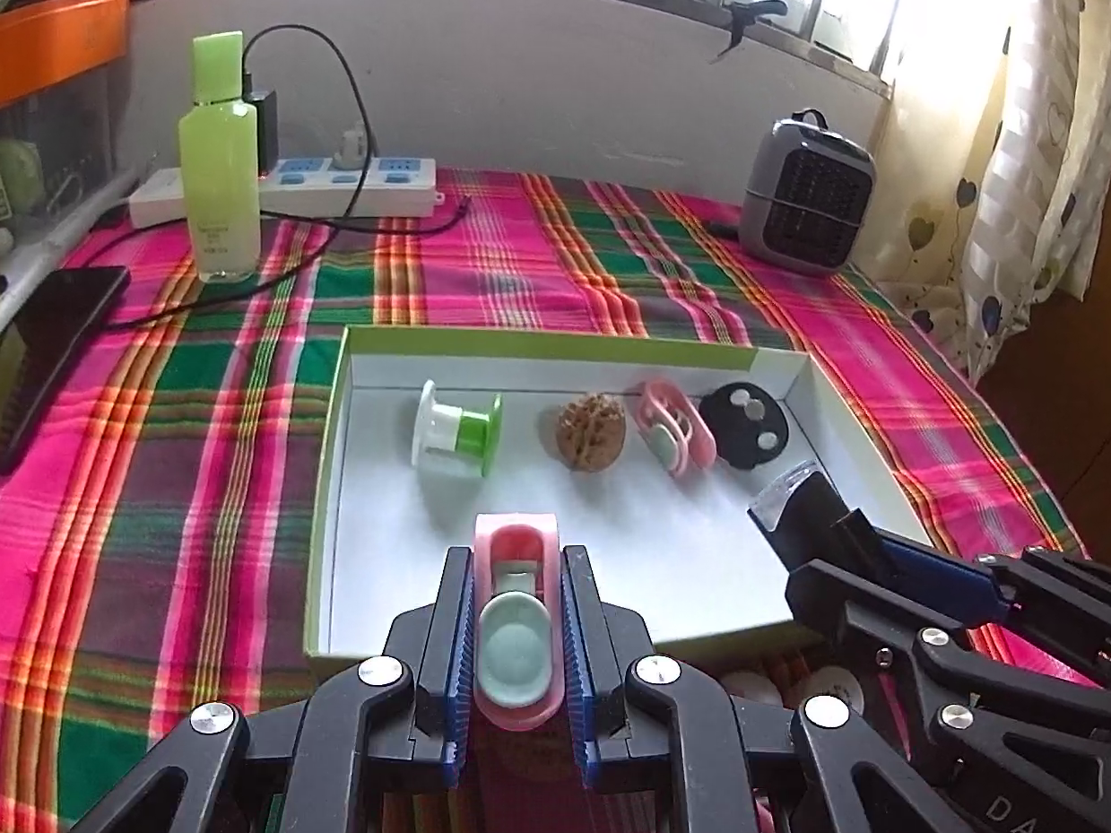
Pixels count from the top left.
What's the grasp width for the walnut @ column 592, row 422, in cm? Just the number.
2.8

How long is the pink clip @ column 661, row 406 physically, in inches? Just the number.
1.9

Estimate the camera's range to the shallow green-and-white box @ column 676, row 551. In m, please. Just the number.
0.212

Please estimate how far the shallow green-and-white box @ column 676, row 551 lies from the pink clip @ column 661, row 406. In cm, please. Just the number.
6.8

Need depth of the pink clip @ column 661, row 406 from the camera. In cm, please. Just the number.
24.6

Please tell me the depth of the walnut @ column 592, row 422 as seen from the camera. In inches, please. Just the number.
8.6

